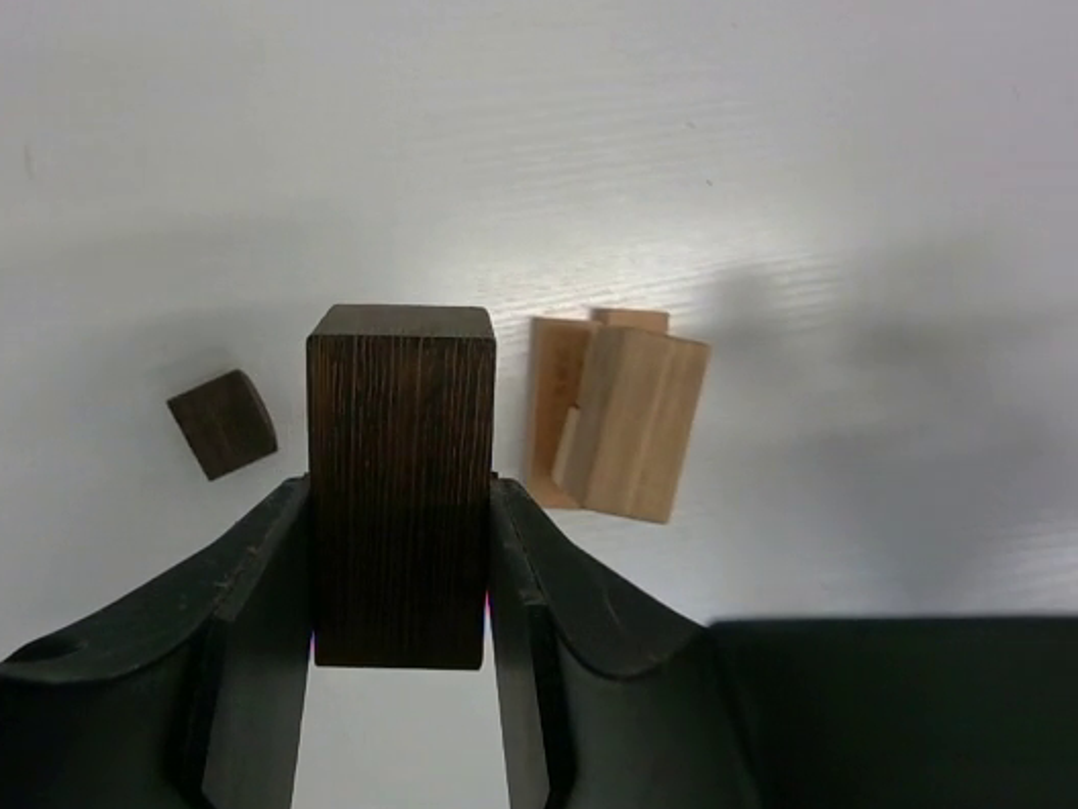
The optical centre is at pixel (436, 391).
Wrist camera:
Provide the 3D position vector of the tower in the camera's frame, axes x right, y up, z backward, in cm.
(5.8, -0.8, -25.5)
